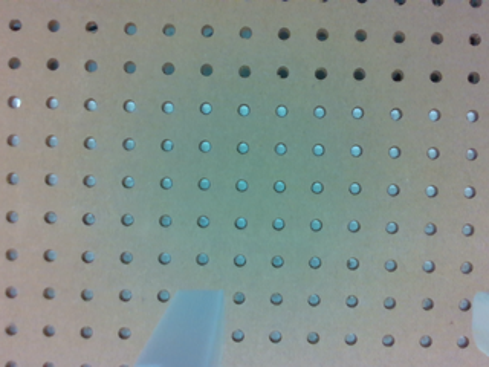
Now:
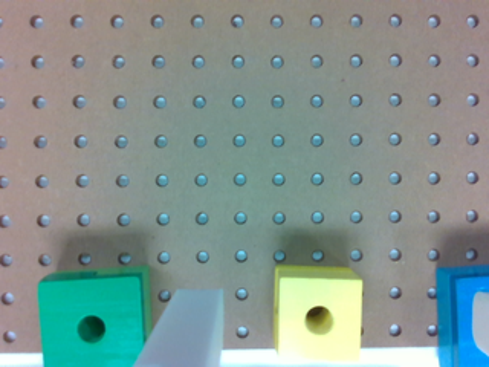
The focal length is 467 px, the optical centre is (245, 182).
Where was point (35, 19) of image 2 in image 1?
[163, 256]
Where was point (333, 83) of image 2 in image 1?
[443, 325]
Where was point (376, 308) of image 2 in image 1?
out of view
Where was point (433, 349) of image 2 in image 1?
out of view
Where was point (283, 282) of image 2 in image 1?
out of view
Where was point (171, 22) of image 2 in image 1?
[290, 263]
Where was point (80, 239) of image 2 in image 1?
out of view
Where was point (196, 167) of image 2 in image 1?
out of view
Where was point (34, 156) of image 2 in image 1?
out of view
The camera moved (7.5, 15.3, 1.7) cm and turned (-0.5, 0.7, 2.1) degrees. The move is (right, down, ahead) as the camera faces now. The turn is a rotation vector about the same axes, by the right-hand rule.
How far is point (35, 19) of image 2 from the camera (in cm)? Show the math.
Match in image 1: (163, 256)
Lens distortion: small
Without the rotation = (163, 256) rotated by (0.5, -0.7, -2.1) degrees = (160, 255)
Shift in y = 255 - 19 = 236 px
Pixels from centre = 255 - 182 = 73 px
Depth = (focal length × move down - pixels from centre × move ahead) / shift = (467 × 15.3 - 73 × 1.7) / 236 = (7145.1 - 124.1) / 236 = 7021 / 236 = 29.8 cm
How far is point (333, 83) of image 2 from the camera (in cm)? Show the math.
Match in image 1: (443, 325)
Lens distortion: small
Without the rotation = (443, 325) rotated by (0.5, -0.7, -2.1) degrees = (441, 313)
Shift in y = 313 - 83 = 230 px
Pixels from centre = 313 - 182 = 131 px
Depth = (focal length × move down - pixels from centre × move ahead) / shift = (467 × 15.3 - 131 × 1.7) / 230 = (7145.1 - 222.7) / 230 = 6922.4 / 230 = 30.1 cm
